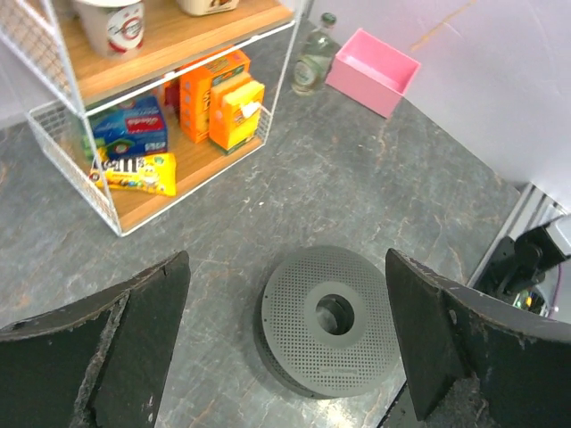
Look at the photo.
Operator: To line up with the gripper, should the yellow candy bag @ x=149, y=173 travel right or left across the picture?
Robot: Right
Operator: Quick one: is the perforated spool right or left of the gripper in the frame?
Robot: Right
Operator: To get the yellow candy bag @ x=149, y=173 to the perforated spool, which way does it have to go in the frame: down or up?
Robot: Down
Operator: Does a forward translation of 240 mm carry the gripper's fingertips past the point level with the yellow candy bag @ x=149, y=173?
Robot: No
